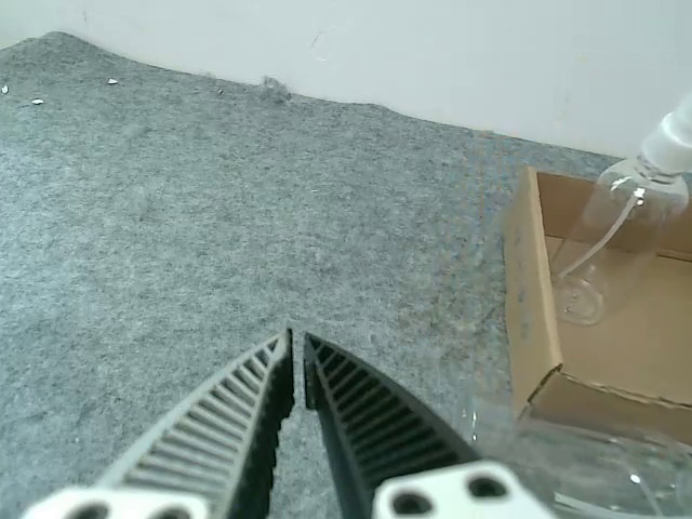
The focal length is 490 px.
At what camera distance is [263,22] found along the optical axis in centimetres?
52.4

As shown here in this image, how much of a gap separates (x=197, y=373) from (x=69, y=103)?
366 mm

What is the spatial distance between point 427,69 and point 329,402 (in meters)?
0.469

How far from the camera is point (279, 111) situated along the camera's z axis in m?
0.504

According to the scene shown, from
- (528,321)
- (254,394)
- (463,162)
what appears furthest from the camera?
(463,162)

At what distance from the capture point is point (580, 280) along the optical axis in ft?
1.081

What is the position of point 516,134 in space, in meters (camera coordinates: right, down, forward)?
(0.182, -0.137, 0.519)

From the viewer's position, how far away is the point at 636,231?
11.63 inches

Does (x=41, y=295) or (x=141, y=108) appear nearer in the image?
(x=41, y=295)

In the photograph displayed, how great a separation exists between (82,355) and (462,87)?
42.2 centimetres

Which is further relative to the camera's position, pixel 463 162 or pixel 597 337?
pixel 463 162

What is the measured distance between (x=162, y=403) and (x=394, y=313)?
147mm

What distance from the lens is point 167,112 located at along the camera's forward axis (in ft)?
1.604

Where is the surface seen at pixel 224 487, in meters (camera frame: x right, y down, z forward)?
(-0.020, 0.037, 0.080)

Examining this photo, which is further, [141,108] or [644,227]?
[141,108]

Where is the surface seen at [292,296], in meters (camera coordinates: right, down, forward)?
(-0.035, 0.022, 0.322)

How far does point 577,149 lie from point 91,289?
0.470 m

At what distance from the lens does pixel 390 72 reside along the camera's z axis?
518 millimetres

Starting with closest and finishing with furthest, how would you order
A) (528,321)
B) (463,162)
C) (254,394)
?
(254,394) < (528,321) < (463,162)

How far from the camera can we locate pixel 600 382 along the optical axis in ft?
0.925

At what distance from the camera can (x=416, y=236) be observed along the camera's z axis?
1.225 ft

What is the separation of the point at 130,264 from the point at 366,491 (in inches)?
11.76

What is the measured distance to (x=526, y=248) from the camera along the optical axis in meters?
0.302
